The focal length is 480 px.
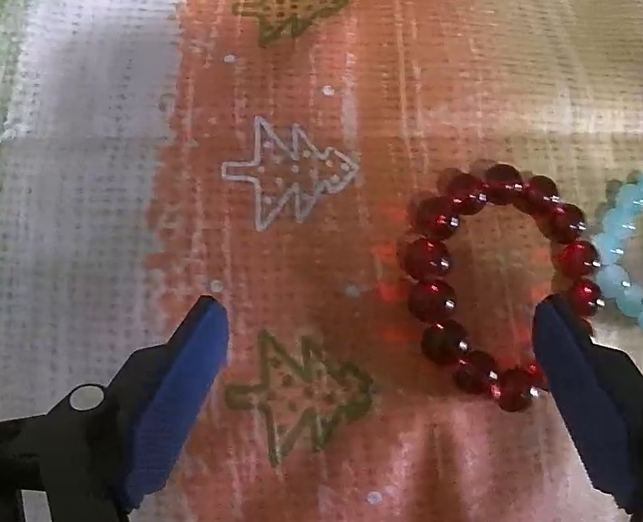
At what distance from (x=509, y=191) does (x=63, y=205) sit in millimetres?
144

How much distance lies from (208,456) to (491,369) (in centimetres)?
8.4

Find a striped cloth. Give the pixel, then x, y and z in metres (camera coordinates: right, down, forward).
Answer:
(294,55), at (-0.011, -0.070, 0.156)

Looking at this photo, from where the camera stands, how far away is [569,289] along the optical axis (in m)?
0.141

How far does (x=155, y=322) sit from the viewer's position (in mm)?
134

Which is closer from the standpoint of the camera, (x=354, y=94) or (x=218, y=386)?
(x=218, y=386)

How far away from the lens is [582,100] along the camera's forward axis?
15.6 centimetres

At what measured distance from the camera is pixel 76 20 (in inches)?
5.96

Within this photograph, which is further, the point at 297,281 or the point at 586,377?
the point at 297,281

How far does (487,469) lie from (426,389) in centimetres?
3.2

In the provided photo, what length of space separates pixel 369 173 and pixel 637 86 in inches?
4.81

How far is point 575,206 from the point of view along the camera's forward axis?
144mm

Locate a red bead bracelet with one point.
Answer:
[435,282]

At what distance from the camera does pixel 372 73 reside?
15.6 centimetres

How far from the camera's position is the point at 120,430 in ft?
0.242

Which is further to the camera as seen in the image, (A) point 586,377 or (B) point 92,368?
(B) point 92,368

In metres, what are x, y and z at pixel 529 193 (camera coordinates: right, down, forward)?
(0.067, -0.021, 0.145)

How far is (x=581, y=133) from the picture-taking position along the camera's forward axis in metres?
0.154

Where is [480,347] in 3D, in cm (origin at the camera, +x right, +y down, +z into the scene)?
(4.7, 2.7, 13.8)
